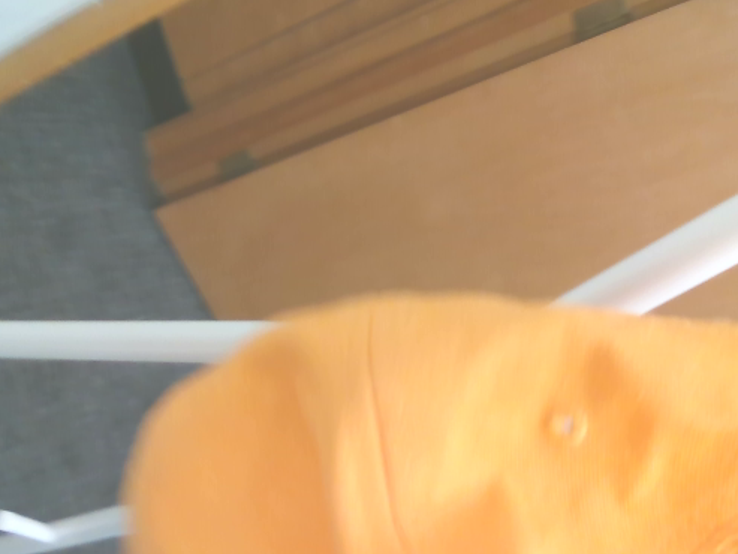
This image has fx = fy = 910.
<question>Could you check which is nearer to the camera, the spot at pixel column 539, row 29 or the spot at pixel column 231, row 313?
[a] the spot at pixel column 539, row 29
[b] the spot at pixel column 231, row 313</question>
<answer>[a]</answer>
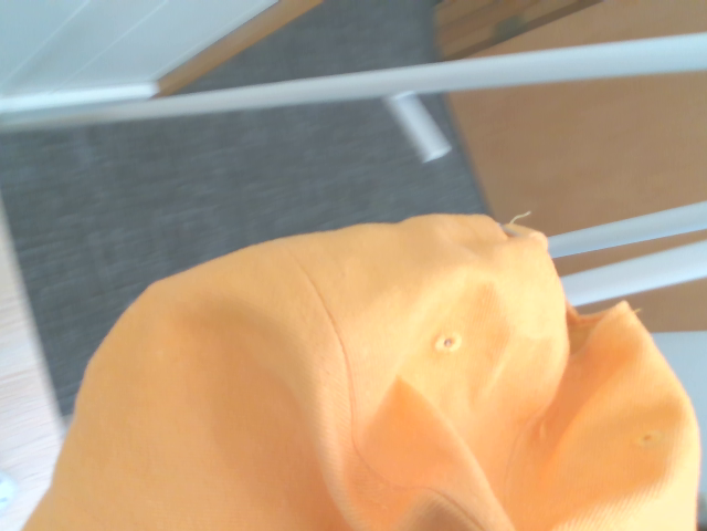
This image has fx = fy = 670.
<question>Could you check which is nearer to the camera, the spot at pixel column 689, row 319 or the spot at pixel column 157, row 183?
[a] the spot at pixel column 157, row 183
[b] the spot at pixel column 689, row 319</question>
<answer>[a]</answer>
